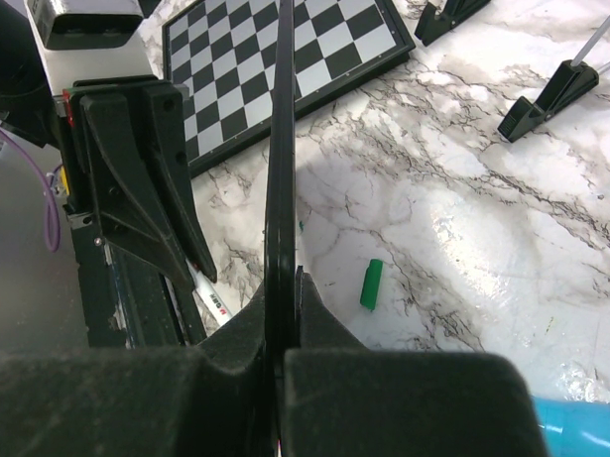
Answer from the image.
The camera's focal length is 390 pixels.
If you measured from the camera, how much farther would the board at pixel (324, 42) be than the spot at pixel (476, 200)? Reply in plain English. By about 0.12 metres.
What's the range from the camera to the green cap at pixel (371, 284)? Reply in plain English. Somewhere near 0.32 metres.
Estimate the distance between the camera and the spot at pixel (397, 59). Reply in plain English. 0.38 metres, roughly.
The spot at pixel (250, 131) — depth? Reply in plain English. Approximately 0.44 metres.
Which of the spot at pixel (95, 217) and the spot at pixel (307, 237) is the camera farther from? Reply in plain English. The more distant is the spot at pixel (307, 237).
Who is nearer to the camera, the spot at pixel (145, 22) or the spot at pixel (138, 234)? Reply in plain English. The spot at pixel (138, 234), I think.
